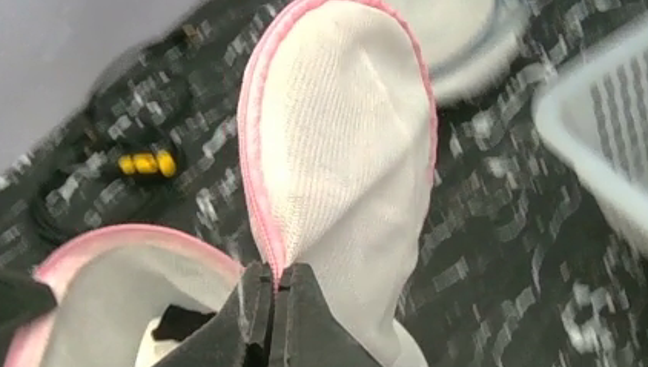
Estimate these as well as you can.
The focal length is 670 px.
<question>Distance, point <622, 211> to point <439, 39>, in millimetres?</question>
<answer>approximately 281 millimetres</answer>
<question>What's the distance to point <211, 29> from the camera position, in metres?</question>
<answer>approximately 0.770 metres</answer>
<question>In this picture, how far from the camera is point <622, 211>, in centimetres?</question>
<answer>approximately 33.3 centimetres</answer>
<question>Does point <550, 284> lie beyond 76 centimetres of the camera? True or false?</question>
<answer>false</answer>
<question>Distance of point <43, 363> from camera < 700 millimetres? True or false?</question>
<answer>true</answer>
